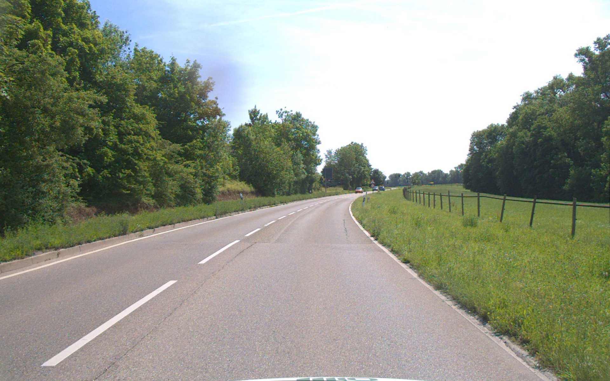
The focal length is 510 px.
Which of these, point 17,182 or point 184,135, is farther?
point 184,135

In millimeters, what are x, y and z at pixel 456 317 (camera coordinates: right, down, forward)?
(1752, 1479, 6143)

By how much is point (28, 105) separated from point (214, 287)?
12176mm

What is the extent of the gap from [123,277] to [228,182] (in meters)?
45.5

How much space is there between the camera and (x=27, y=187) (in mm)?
17041

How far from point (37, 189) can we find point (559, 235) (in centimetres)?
1696

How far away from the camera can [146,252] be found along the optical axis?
11857 millimetres

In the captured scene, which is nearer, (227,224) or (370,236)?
(370,236)

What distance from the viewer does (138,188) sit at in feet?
95.4

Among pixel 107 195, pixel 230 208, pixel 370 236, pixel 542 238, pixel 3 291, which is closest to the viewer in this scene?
pixel 3 291

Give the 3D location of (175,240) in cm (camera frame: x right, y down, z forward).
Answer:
(-377, 142, 1434)

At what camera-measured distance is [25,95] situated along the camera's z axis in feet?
56.4

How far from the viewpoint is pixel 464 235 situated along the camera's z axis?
15.3 m

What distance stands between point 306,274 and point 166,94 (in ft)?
124

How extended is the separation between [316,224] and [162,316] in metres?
14.9

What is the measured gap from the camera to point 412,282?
829cm

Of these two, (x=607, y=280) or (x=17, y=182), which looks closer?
(x=607, y=280)

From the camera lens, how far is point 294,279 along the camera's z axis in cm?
841

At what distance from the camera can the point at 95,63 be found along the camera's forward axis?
25.2m

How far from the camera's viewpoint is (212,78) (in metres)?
42.5

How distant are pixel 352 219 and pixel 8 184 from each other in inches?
555

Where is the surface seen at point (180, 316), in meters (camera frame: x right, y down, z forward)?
(-1.51, 1.44, 6.02)

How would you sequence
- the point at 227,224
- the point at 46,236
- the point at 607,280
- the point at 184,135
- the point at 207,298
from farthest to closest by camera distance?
the point at 184,135
the point at 227,224
the point at 46,236
the point at 607,280
the point at 207,298
